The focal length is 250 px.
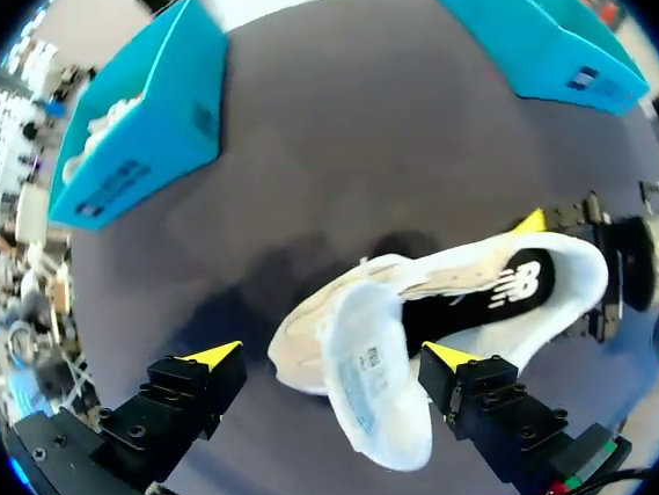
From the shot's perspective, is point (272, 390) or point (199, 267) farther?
point (199, 267)

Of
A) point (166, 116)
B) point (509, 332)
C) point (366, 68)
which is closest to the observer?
point (509, 332)

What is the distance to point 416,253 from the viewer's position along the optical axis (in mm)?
225

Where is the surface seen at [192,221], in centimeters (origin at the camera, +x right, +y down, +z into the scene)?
(-17.6, -3.4, 28.0)

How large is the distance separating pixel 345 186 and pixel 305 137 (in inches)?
3.06

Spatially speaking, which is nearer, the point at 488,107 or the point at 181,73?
the point at 181,73

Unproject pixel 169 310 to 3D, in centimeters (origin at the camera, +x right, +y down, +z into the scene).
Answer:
(-22.2, 8.5, 28.0)

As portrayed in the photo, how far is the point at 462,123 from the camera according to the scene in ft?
0.733

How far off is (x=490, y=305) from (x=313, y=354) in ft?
0.500

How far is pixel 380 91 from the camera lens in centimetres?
24.5

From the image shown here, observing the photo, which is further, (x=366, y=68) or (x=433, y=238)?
(x=366, y=68)

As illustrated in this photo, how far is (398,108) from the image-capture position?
0.239 metres

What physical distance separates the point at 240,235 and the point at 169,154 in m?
0.138

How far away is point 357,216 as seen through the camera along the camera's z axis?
0.239 meters

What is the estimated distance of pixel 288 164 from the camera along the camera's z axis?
259 mm

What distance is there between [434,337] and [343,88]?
28.9 cm

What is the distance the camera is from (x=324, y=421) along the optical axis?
0.228m

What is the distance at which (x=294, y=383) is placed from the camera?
0.171 m

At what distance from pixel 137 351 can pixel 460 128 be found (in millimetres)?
573

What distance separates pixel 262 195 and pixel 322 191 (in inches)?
2.71

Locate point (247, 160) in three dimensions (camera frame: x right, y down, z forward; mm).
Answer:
(-99, -105, 270)

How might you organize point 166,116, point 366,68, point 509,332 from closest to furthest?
point 509,332 → point 166,116 → point 366,68

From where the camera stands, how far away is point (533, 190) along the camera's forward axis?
0.201 m
